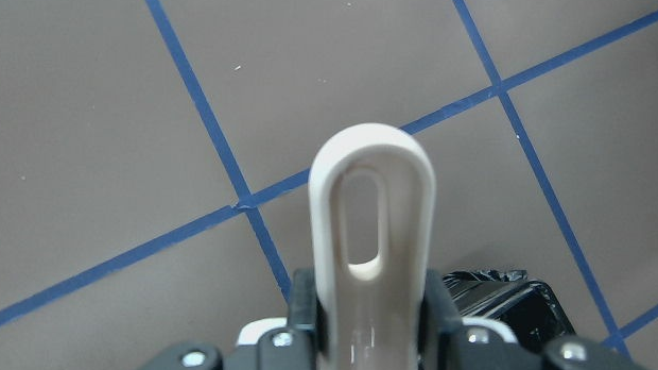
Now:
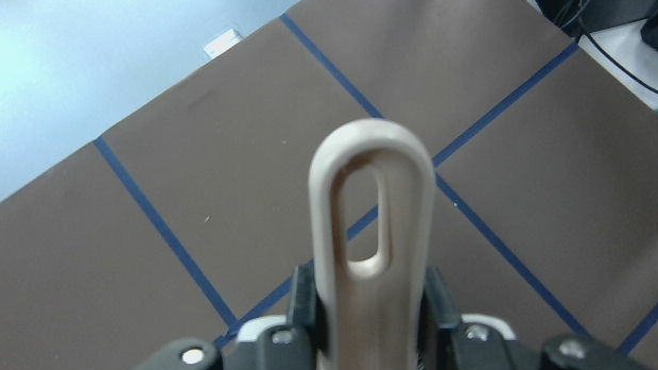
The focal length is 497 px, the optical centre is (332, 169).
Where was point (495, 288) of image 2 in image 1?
[529, 237]
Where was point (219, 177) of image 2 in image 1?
[263, 20]
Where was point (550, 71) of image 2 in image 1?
[655, 21]
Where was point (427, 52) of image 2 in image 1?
out of view
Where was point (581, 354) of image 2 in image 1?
on the gripper
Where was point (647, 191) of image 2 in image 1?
out of view
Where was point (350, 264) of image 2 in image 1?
moved
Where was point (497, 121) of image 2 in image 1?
[586, 59]
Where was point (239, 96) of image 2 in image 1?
out of view
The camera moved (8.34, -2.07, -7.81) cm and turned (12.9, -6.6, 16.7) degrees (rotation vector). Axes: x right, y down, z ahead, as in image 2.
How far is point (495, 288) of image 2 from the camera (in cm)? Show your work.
In image 1: (529, 237)
Lens distortion: small
Corrected for the turn = (529, 237) rotated by (-12.9, 6.6, -16.7) degrees = (639, 286)
Shift in x = 639 - 495 = 144 px
Pixels from centre = 639 - 332 = 307 px
Depth = (focal length * move right - pixels from centre * move ahead) / shift = (497 * 8.34 - 307 * (-7.81)) / 144 = (4144.98 - (-2397.67)) / 144 = 6542.65 / 144 = 45.4 cm
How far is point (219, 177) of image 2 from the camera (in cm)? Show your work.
In image 1: (263, 20)
Lens distortion: small
Corrected for the turn = (263, 20) rotated by (-12.9, 6.6, -16.7) degrees = (299, 152)
Shift in x = 299 - 219 = 80 px
Pixels from centre = 299 - 332 = -33 px
Depth = (focal length * move right - pixels from centre * move ahead) / shift = (497 * 8.34 - (-33) * (-7.81)) / 80 = (4144.98 - 257.73) / 80 = 3887.25 / 80 = 48.6 cm
